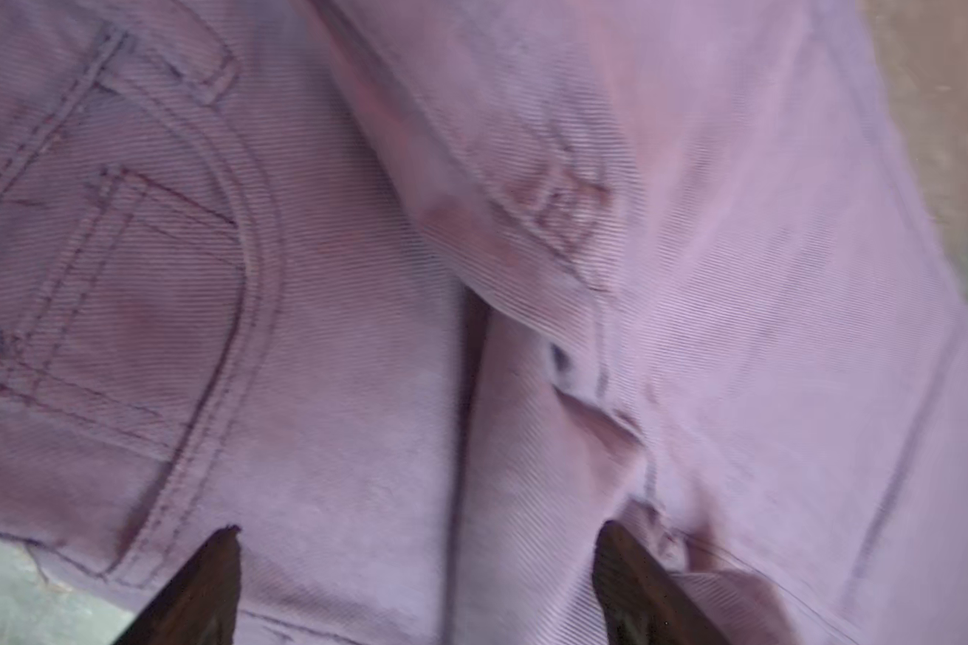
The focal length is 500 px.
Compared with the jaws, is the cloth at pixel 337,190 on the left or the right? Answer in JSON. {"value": "left"}
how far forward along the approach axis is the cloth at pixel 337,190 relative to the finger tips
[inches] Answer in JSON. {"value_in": 3.2}
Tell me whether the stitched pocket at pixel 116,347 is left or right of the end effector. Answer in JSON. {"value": "left"}
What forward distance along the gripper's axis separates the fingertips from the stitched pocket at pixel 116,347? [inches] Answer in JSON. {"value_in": 1.7}
